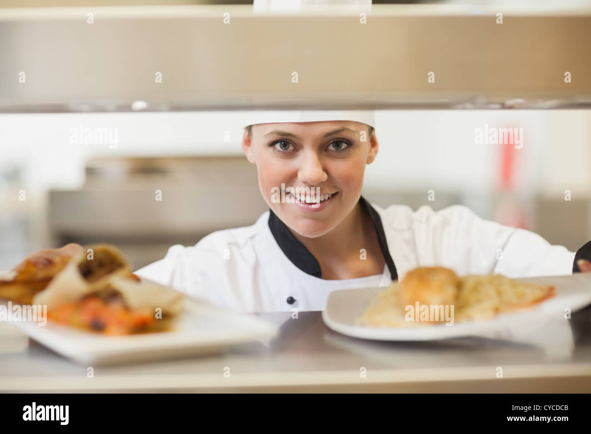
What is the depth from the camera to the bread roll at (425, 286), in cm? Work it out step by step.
Edges: (399, 287), (459, 285)
Actual size parallel to the image plane ≈ 6.6 cm
Size in the image = √((459 - 399)² + (287 - 285)²) = 60 px
Focal length ≈ 460 px
Depth = focal length × actual size / size in the image = 460 × 6.6 / 60 = 50.6 cm
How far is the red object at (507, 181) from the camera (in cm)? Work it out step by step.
Edges: (504, 127), (513, 227)
Actual size parallel to the image plane ≈ 36.2 cm
Size in the image = √((513 - 504)² + (227 - 127)²) = 100 px
Depth = focal length × actual size / size in the image = 460 × 36.2 / 100 = 166.5 cm
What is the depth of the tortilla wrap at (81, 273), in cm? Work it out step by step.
Edges: (32, 302), (123, 256)
Actual size parallel to the image plane ≈ 11.2 cm
Size in the image = √((123 - 32)² + (302 - 256)²) = 102 px
Depth = focal length × actual size / size in the image = 460 × 11.2 / 102 = 50.5 cm
